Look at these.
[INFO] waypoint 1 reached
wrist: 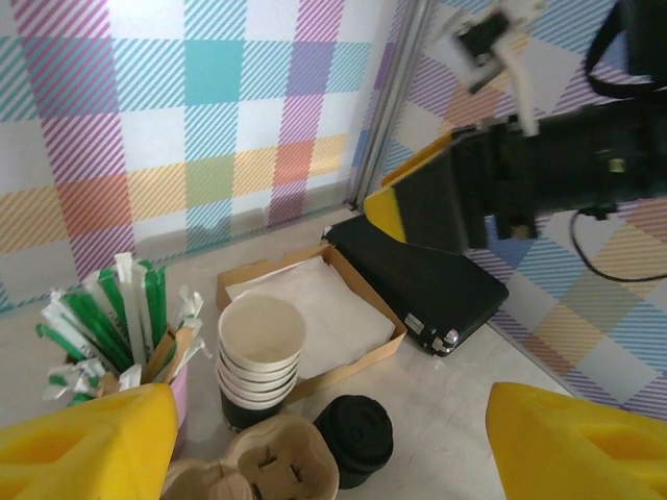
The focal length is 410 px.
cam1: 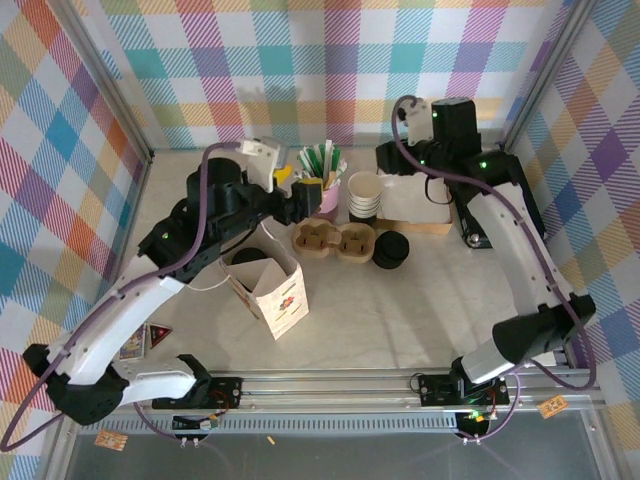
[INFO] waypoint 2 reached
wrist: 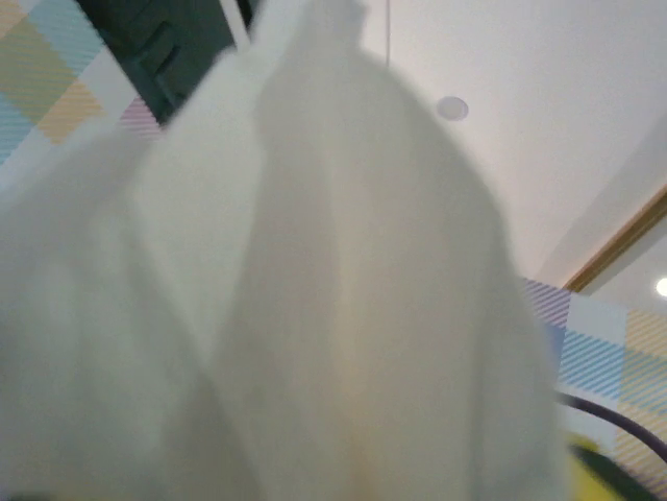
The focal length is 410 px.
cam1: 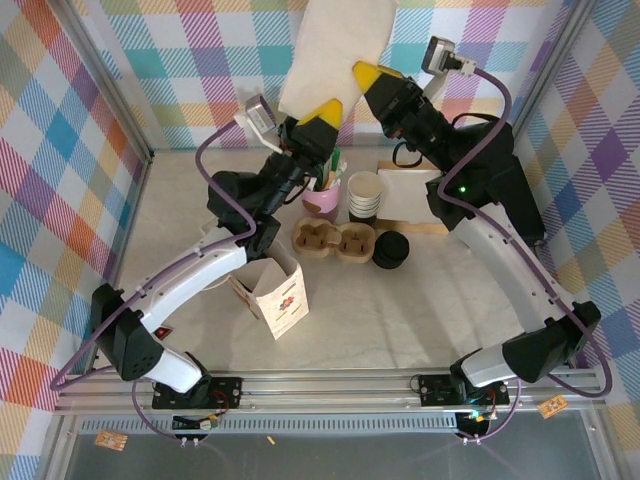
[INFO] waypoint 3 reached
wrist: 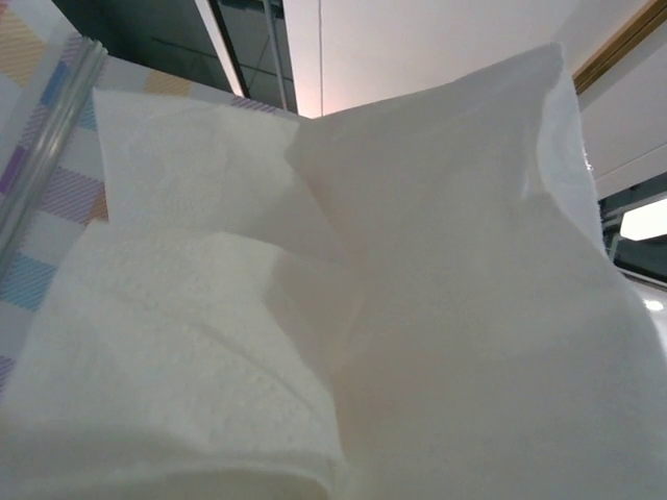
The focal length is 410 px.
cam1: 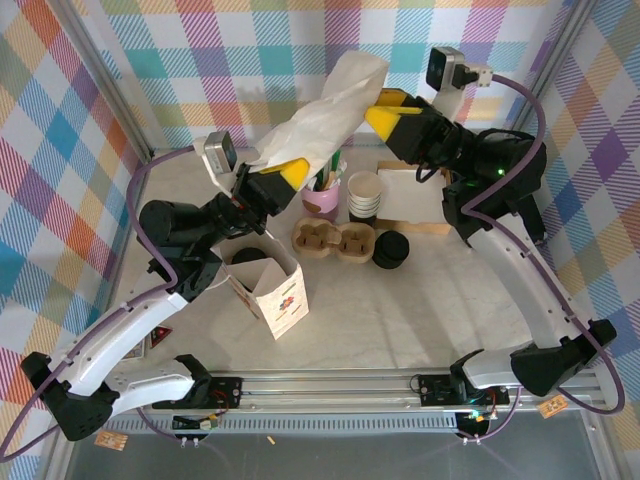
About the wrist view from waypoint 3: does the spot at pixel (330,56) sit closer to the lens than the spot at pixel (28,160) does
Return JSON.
{"answer": false}
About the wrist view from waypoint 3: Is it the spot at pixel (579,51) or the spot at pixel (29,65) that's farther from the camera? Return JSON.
{"answer": "spot at pixel (579,51)"}
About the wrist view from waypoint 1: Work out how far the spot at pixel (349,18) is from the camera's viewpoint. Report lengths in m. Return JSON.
{"answer_m": 0.663}
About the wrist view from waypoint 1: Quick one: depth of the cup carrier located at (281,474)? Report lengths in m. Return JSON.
{"answer_m": 0.441}
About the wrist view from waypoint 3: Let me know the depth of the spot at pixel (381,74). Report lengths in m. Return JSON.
{"answer_m": 2.189}
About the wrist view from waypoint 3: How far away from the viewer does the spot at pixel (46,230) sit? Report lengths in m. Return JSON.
{"answer_m": 0.749}
